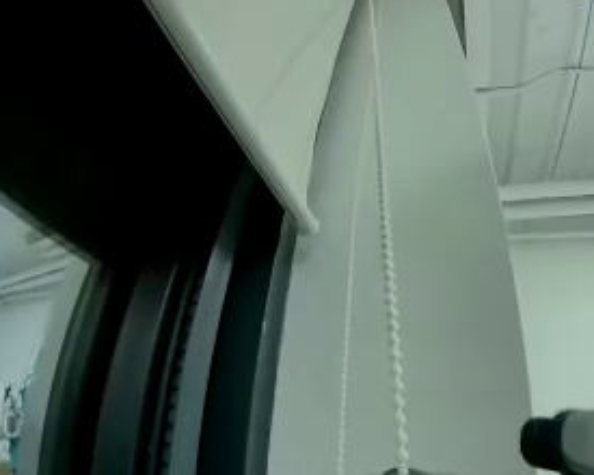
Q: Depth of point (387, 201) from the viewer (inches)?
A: The camera is 14.2 in from point (387, 201).
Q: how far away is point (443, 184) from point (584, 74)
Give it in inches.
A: Roughly 66.2 in.
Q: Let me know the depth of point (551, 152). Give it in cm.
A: I'd say 161.1 cm.
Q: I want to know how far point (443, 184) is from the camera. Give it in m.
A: 0.342 m from the camera.
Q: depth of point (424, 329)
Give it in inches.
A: 10.1 in, roughly.
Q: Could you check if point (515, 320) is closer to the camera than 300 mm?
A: Yes.
